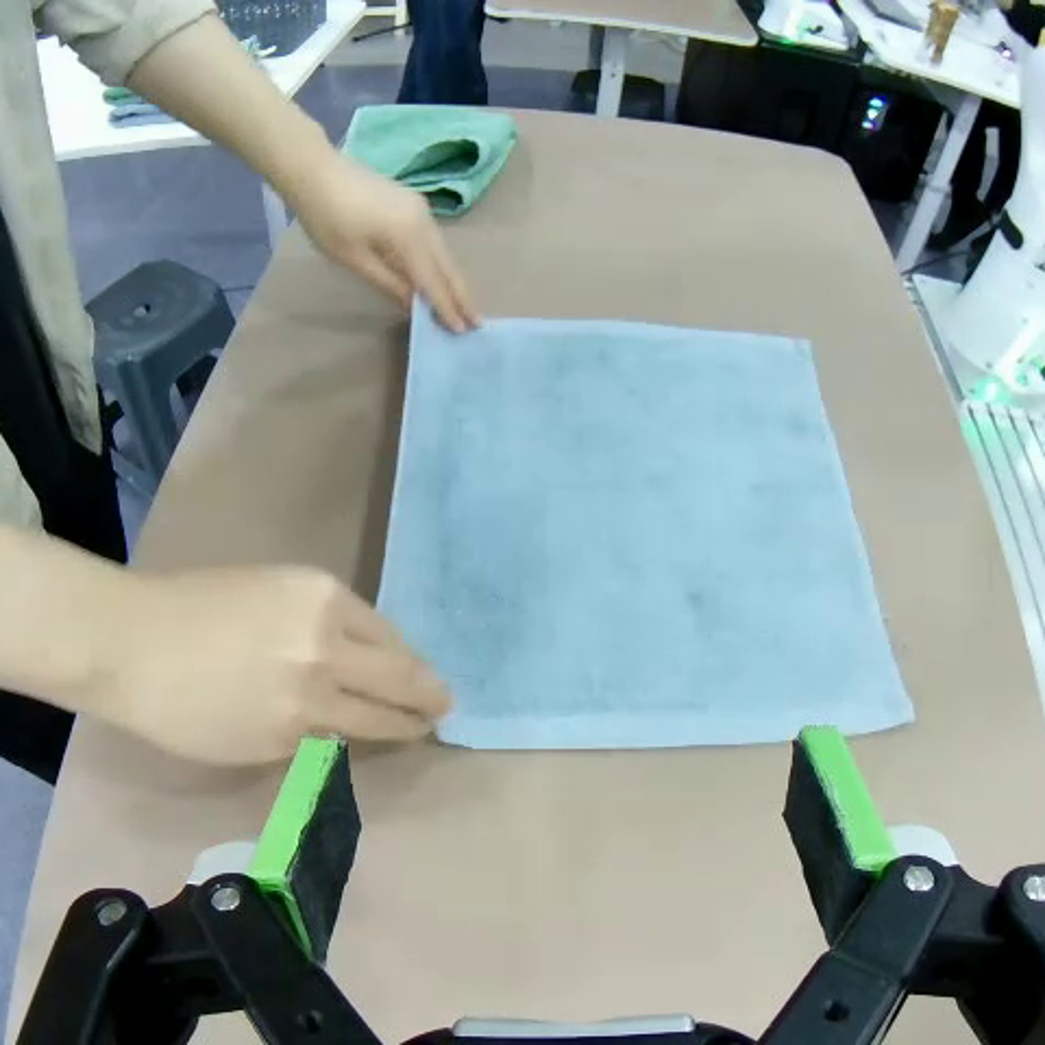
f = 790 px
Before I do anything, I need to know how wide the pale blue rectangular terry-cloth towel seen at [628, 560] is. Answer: 30.9 cm.
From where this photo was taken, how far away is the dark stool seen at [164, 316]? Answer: 127.1 cm.
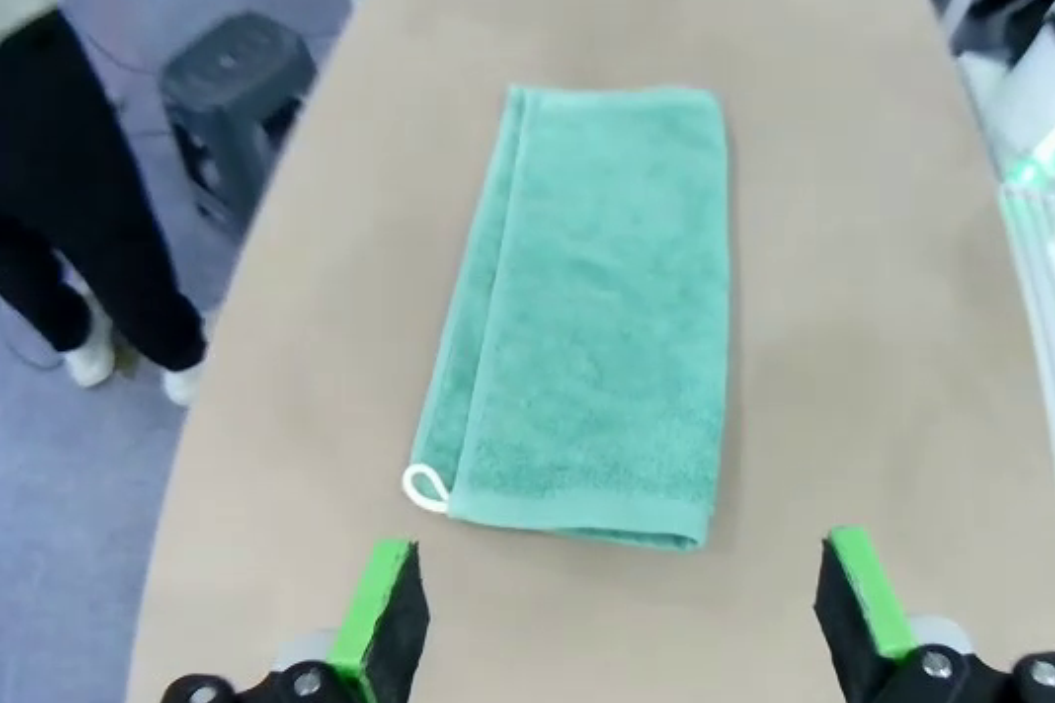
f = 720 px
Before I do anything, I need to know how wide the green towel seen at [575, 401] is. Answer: 17.8 cm.
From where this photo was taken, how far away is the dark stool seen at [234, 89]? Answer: 114.6 cm.
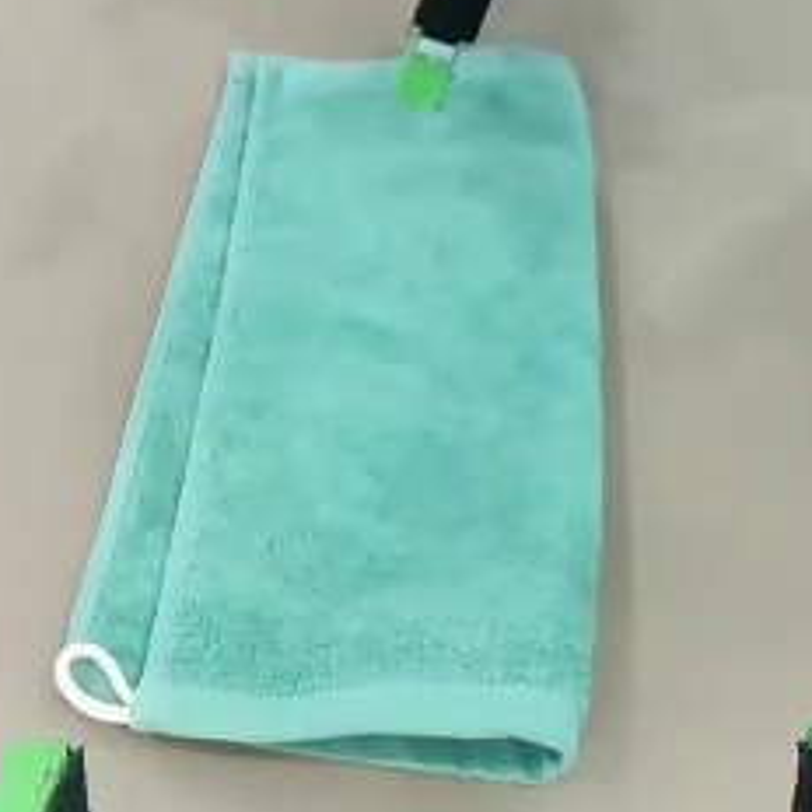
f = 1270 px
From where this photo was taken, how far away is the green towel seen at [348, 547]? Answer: 45.0 cm.
